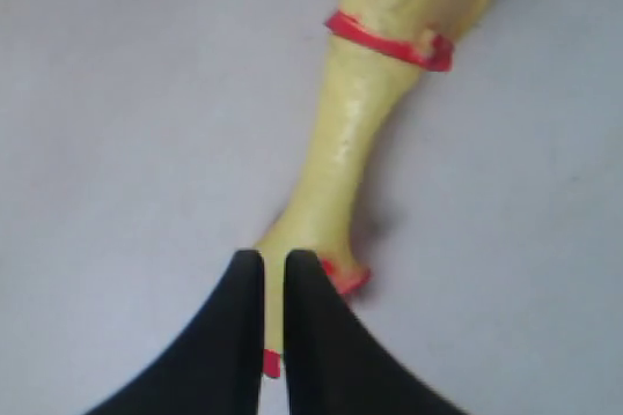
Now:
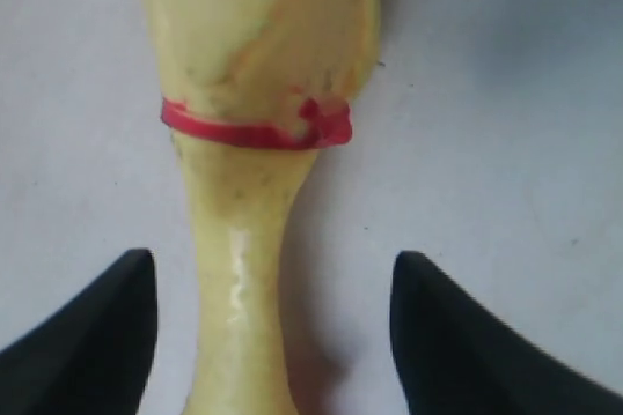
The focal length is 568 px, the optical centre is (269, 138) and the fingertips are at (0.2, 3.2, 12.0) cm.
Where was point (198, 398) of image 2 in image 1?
[295, 211]
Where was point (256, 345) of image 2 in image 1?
[343, 188]
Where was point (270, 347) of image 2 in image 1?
[349, 194]
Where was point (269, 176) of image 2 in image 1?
[392, 79]
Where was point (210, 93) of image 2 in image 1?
[380, 15]
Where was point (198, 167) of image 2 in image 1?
[345, 62]
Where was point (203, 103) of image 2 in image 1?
[372, 20]
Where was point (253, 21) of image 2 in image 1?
out of view
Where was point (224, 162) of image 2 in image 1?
[367, 62]
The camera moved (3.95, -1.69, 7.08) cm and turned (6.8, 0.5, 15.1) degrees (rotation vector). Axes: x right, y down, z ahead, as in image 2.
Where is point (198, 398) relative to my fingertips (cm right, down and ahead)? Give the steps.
In image 1: (295, 211)
Lens distortion: small
Without the rotation = (295, 211) rotated by (-6.8, -0.5, -15.1) degrees = (318, 271)
Disparity in y = 271 - 398 = -127 px
Pixels from centre = 271 - 138 = 133 px
Depth = (focal length × move down - pixels from centre × move ahead) / disparity = (568 × (-1.69) - 133 × 7.08) / (-127) = (-959.92 - 941.64) / (-127) = -1901.56 / (-127) = 15.0 cm
Right of the camera = (x - centre x) × depth / focal length = (198 - 269) × 15.0 / 568 = -1.9 cm
Down from the camera = (y - centre y) × depth / focal length = (398 - 138) × 15.0 / 568 = 6.9 cm
From the fingertips = (right, down, depth) - fingertips = (-1.9, 6.9, 15.0) - (0.2, 3.2, 12.0) = (-2.1, 3.7, 3.0) cm
Would the fingertips close on that exact spot? no
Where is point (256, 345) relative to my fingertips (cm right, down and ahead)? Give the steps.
In image 1: (343, 188)
Lens distortion: small
Without the rotation = (343, 188) rotated by (-6.8, -0.5, -15.1) degrees = (359, 235)
Disparity in y = 235 - 345 = -110 px
Pixels from centre = 235 - 138 = 97 px
Depth = (focal length × move down - pixels from centre × move ahead) / disparity = (568 × (-1.69) - 97 × 7.08) / (-110) = (-959.92 - 686.76) / (-110) = -1646.68 / (-110) = 15.0 cm
Right of the camera = (x - centre x) × depth / focal length = (256 - 269) × 15.0 / 568 = -0.3 cm
Down from the camera = (y - centre y) × depth / focal length = (345 - 138) × 15.0 / 568 = 5.5 cm
From the fingertips = (right, down, depth) - fingertips = (-0.3, 5.5, 15.0) - (0.2, 3.2, 12.0) = (-0.5, 2.3, 3.0) cm
Would the fingertips close on that exact spot? no
